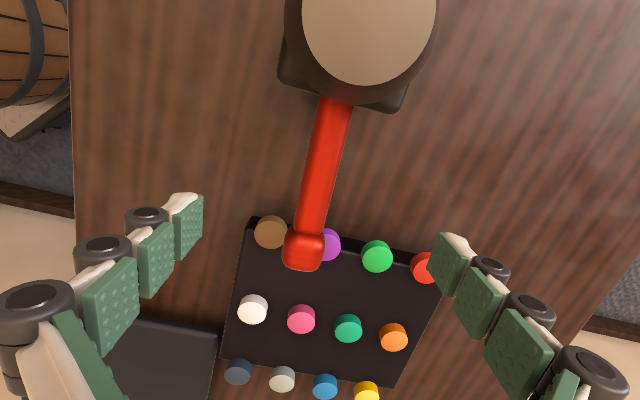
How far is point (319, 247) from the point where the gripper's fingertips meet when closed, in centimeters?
5.5

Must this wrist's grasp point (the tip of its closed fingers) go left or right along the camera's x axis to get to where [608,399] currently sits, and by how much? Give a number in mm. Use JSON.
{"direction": "right", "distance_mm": 72}

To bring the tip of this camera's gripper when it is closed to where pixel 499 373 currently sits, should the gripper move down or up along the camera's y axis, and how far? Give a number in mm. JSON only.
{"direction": "down", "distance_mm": 41}

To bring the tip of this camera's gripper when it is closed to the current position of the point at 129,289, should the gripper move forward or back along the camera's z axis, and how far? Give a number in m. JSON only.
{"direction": "back", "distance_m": 0.062}

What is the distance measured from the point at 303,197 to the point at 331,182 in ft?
0.069

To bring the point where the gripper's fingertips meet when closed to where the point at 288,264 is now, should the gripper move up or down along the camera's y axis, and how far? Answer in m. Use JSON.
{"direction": "down", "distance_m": 0.028}

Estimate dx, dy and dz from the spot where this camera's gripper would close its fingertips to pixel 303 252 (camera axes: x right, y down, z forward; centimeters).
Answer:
(-1.2, 1.9, 5.1)

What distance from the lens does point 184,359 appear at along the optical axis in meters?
0.337

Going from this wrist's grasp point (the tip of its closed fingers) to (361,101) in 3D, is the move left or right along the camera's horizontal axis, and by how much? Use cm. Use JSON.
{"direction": "right", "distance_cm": 1.9}

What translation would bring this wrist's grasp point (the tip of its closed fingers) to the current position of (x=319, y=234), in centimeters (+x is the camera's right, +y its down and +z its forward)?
(-0.1, 0.8, 6.0)

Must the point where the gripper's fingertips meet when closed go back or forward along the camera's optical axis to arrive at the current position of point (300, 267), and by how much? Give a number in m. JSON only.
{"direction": "forward", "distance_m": 0.056}

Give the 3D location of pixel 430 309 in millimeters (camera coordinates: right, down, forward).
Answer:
(115, 114, 306)

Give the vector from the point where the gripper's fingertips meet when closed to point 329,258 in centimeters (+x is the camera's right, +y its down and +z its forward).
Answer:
(0.8, 3.6, 11.8)

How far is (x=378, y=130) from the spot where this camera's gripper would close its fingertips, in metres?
0.154

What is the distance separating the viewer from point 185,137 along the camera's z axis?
0.269m

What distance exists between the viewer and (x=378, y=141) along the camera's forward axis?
273 mm

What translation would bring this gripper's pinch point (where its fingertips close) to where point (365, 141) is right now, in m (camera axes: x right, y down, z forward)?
(0.042, -0.071, 0.124)

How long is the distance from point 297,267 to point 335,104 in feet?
0.363

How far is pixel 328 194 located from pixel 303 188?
1.7 centimetres

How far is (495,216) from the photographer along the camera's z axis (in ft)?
0.995
